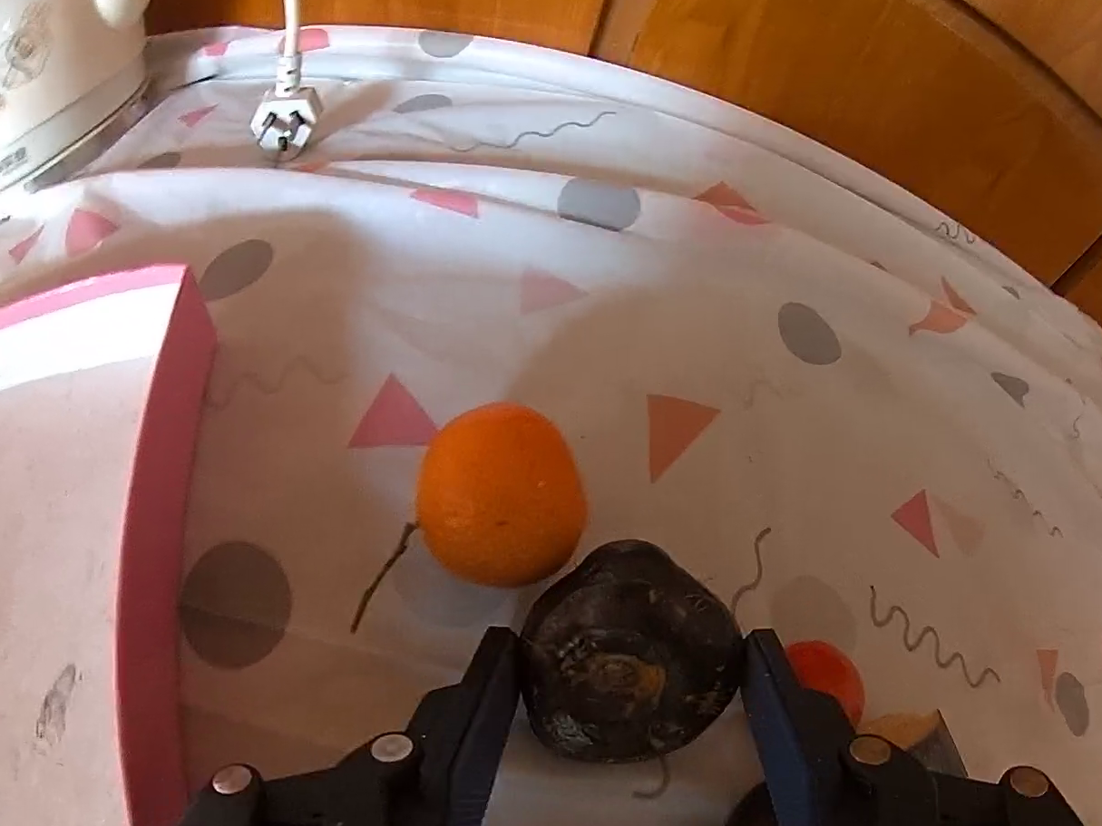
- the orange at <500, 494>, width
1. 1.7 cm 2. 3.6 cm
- 2.
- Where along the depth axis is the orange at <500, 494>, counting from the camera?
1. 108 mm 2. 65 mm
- 1.
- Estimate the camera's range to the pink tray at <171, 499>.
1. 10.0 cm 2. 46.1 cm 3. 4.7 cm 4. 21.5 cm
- 1.
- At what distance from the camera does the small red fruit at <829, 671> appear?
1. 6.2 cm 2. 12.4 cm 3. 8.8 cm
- 2.
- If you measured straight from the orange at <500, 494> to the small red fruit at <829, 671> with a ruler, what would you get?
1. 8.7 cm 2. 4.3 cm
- 1.
